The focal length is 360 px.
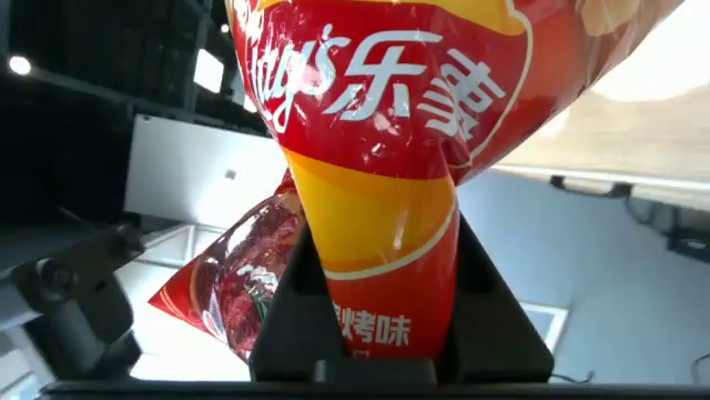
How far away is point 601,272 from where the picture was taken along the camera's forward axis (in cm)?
150.6

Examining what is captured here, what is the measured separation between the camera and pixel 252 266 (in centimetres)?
10.7

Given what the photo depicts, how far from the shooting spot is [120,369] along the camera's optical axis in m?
0.21

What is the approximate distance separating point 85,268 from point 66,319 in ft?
0.10

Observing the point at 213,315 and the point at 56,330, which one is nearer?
the point at 213,315

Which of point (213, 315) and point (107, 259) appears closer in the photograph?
point (213, 315)

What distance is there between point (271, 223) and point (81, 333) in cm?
15.9

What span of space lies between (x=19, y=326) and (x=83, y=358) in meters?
0.03

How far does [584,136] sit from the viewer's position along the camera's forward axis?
32.8 centimetres

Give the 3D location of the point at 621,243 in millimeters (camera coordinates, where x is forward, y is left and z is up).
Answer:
(1446, -1070, -176)

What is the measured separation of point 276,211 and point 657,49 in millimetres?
228

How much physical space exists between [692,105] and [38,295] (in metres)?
0.38

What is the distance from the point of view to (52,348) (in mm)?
183

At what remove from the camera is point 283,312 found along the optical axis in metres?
0.07

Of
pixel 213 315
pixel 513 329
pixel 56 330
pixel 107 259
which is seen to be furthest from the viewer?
pixel 107 259

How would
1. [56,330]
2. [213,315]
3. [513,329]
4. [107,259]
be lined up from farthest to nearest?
[107,259], [56,330], [213,315], [513,329]

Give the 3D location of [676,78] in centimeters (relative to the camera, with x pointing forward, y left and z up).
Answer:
(22.8, -20.3, 7.6)

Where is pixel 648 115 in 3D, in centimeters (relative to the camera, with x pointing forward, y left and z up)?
(25.8, -21.0, 6.0)

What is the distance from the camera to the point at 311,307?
0.07m

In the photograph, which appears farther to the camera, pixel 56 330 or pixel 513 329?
pixel 56 330

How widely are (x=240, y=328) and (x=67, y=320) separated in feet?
0.49

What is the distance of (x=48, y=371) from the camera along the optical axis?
18.2 centimetres

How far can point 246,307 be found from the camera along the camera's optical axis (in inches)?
4.00
